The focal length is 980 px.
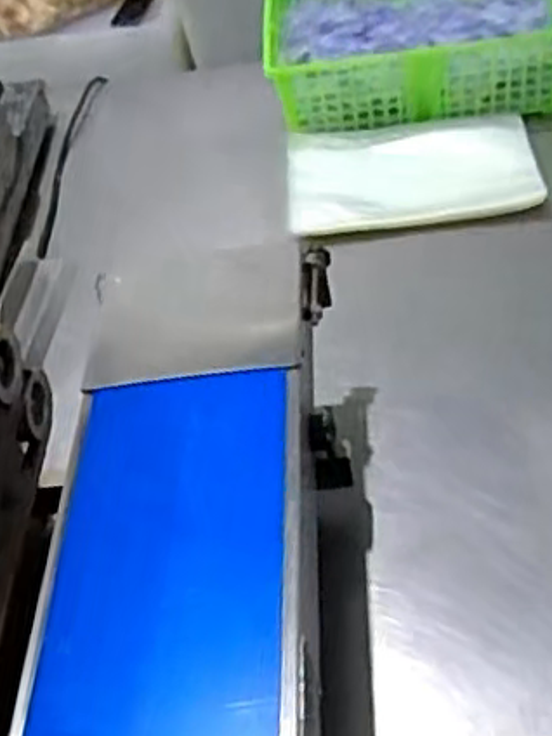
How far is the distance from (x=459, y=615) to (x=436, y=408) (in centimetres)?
20.0

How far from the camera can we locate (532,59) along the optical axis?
1.08m

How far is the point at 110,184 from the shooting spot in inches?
45.11

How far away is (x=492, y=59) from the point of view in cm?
108.9

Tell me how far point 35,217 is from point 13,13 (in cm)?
142.3

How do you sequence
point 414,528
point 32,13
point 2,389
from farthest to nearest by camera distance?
point 32,13 → point 414,528 → point 2,389

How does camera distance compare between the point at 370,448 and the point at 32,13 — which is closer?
the point at 370,448

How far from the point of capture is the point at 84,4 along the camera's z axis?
7.791 ft

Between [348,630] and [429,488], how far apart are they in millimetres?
129

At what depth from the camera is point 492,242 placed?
1007 millimetres

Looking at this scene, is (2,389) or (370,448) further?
(370,448)

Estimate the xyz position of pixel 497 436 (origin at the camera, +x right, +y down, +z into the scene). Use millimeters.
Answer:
(182, 57, 794)

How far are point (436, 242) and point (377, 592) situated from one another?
16.75 inches

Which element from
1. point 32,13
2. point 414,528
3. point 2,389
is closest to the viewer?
point 2,389

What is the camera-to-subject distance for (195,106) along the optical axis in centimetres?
123.1

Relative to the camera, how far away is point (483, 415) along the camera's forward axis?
815 millimetres

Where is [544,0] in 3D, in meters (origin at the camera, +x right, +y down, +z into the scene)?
(0.308, -0.418, 1.140)

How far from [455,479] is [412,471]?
0.04m

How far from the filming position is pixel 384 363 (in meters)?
0.89

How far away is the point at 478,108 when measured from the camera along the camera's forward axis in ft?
3.73

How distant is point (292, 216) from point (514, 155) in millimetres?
245

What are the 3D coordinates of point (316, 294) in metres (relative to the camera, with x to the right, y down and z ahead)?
(0.033, -0.057, 0.784)
